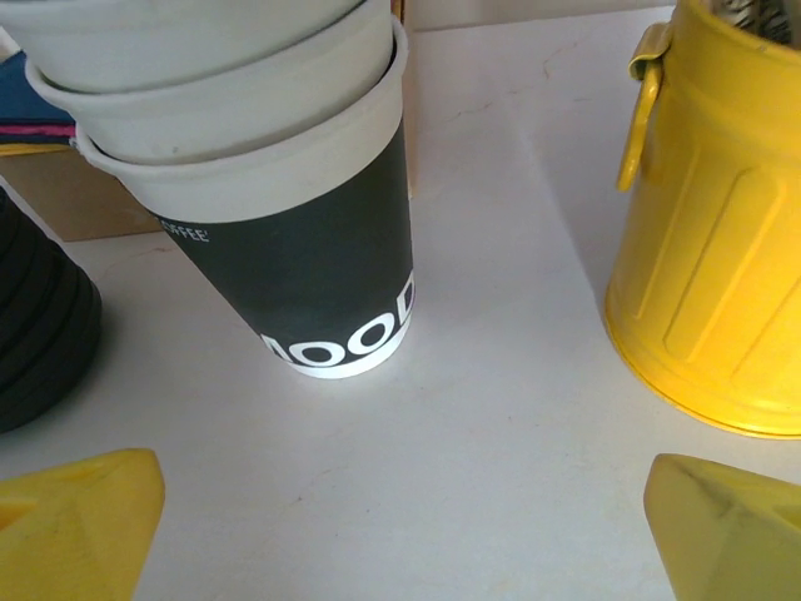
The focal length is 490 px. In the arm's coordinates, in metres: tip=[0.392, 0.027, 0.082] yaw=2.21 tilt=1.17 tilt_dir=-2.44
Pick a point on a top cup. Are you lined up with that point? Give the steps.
Top cup: at (98, 46)
Going straight down, the gripper lands at: (438, 561)
Gap right in the picture ≈ -0.040 m
Gap up in the picture ≈ 0.046 m
Picture right, in the arm's axes = (cos(yaw), sin(yaw)) = (cos(2.21), sin(2.21)) = (-0.597, 0.803)
Picture up, in the arm's axes = (-sin(yaw), cos(yaw)) = (-0.803, -0.597)
Move = gap right * picture right + gap up * picture up = -0.040 * (-0.597, 0.803) + 0.046 * (-0.803, -0.597) = (-0.013, -0.060) m
New position = tip + move = (0.392, 0.027) + (-0.013, -0.060) = (0.379, -0.033) m
Length of the move = sqrt((-0.013)^2 + (-0.060)^2) = 0.061 m
Lined up (within 0.02 m)? 0.061 >= 0.02, so no
